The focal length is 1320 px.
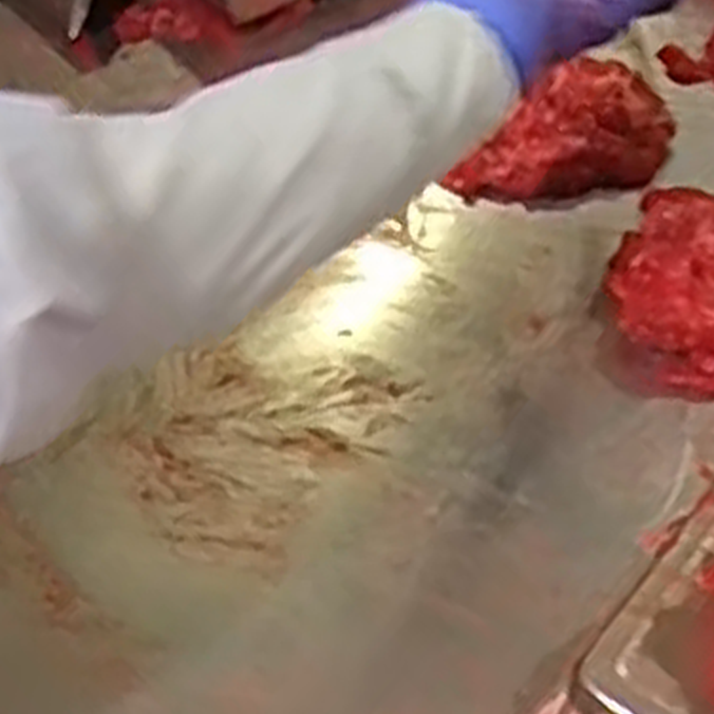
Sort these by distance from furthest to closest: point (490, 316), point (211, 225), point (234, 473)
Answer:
point (490, 316) → point (234, 473) → point (211, 225)

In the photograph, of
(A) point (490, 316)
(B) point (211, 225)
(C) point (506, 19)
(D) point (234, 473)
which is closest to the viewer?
(B) point (211, 225)

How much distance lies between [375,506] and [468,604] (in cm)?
7.2

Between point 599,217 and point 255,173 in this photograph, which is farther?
point 599,217

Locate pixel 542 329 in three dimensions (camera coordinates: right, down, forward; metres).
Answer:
(0.105, -0.016, 0.771)

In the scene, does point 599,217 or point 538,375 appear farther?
point 599,217

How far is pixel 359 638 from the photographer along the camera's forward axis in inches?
25.06

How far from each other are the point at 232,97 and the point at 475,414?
312 millimetres

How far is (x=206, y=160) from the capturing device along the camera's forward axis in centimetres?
44.8

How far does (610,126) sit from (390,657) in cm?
37.9

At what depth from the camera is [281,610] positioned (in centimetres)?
64.6

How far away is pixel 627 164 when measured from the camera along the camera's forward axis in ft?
2.764

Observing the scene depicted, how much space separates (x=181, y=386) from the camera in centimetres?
72.6

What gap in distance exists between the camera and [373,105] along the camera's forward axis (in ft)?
1.634

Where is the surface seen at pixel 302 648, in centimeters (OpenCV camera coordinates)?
(-2.6, 13.9, 63.2)

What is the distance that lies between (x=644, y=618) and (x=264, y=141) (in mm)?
213

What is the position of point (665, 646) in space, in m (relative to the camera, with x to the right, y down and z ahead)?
(0.104, 0.098, 0.462)

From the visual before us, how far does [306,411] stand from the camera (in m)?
0.720

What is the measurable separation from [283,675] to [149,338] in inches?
9.07

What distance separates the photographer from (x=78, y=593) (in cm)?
63.4

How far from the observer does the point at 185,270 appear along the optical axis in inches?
17.66

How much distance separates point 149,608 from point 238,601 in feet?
0.144
